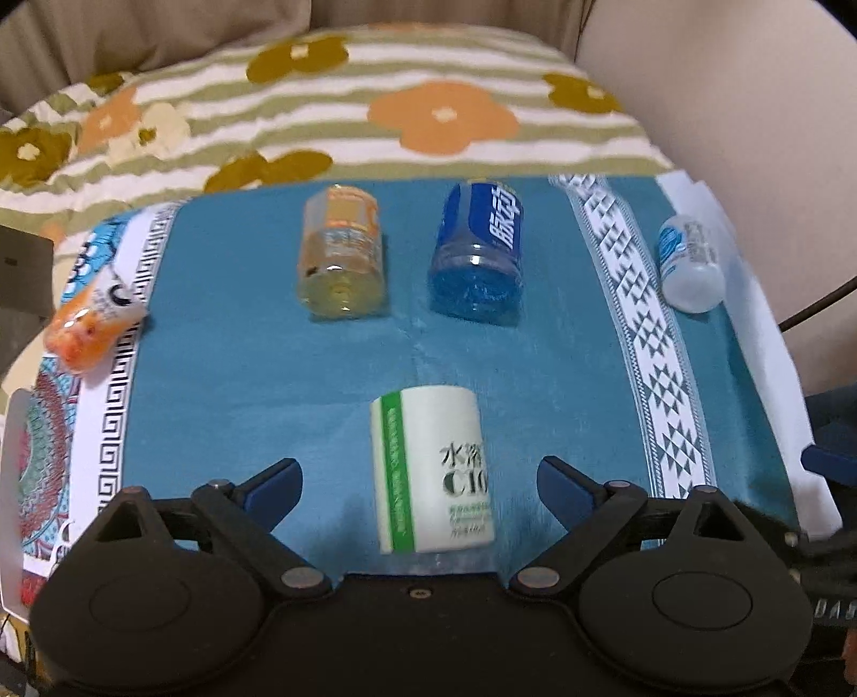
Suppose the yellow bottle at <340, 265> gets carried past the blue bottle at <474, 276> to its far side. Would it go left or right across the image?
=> right
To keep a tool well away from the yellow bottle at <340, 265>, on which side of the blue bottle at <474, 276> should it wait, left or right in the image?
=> right
